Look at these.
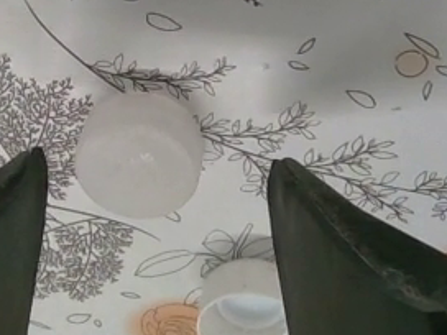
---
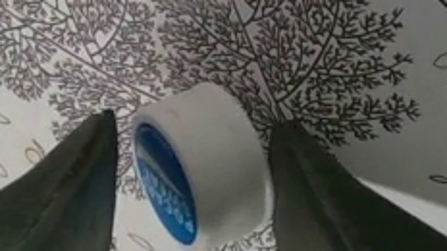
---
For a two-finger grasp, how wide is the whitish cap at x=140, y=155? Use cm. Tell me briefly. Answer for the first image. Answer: The breadth of the whitish cap at x=140, y=155 is about 3.2 cm.
